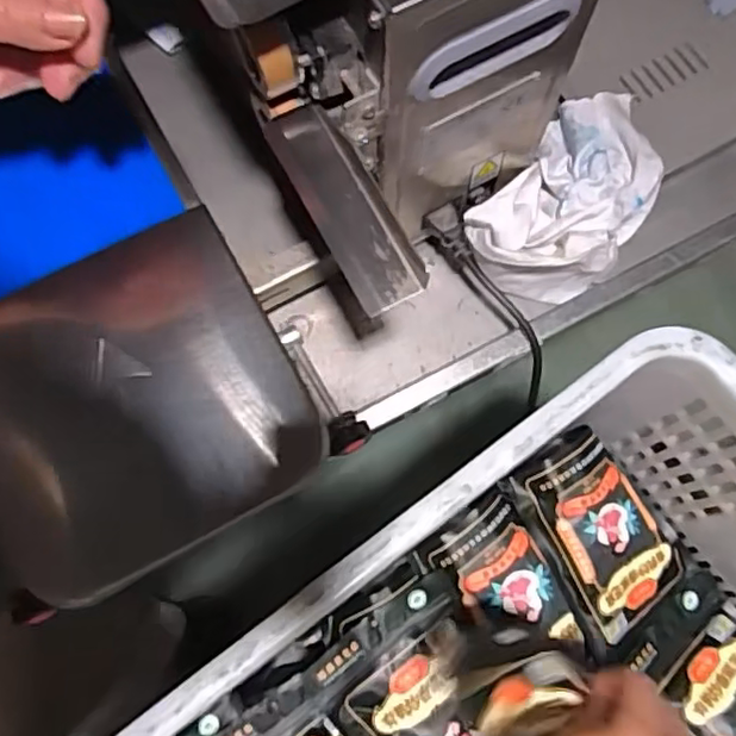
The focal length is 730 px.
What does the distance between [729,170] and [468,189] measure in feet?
0.778

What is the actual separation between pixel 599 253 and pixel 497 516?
8.88 inches

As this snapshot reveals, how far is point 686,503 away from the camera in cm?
61.0

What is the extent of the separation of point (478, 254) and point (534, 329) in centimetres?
6.9

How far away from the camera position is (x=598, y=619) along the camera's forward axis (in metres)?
0.602

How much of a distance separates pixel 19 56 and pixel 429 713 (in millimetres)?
497

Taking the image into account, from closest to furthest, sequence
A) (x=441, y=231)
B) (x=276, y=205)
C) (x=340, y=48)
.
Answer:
(x=340, y=48), (x=441, y=231), (x=276, y=205)

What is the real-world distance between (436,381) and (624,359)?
0.132 metres

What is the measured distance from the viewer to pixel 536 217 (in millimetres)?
564

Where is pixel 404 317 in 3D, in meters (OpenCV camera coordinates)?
(0.028, -0.039, 0.559)

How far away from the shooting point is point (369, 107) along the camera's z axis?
1.196ft

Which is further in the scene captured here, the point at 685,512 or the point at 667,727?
the point at 685,512

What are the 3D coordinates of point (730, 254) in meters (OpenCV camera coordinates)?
(0.657, -0.206, 1.327)

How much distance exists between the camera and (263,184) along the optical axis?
58.8cm

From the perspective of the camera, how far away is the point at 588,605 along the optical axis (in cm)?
60.1

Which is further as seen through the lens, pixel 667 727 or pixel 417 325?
pixel 417 325

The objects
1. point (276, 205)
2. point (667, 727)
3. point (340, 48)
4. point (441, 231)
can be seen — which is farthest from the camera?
point (276, 205)

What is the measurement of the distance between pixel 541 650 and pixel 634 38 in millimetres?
510

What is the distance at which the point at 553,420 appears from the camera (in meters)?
0.444

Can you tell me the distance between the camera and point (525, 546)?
0.600 meters

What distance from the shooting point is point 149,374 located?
1.175 feet

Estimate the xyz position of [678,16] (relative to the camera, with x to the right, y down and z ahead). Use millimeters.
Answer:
(272, -308, 641)
